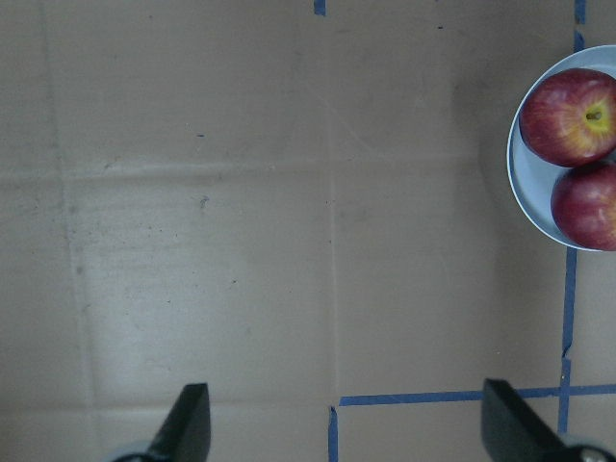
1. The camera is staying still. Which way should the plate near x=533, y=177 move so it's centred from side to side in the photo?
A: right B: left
B
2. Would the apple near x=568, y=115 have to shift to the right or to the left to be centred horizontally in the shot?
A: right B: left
B
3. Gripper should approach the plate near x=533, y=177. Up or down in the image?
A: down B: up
B
